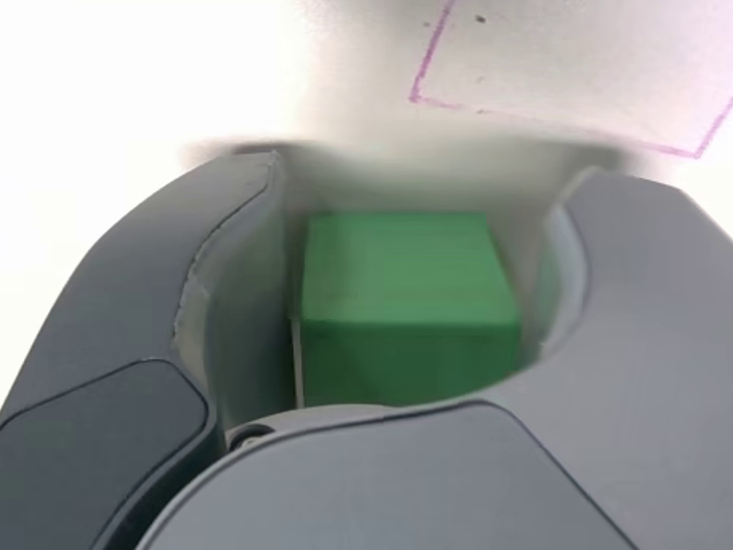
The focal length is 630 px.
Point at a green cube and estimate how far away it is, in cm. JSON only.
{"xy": [411, 313], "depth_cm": 11.4}
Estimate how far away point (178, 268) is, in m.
0.090
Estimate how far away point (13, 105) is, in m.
0.141
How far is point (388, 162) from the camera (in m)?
0.139
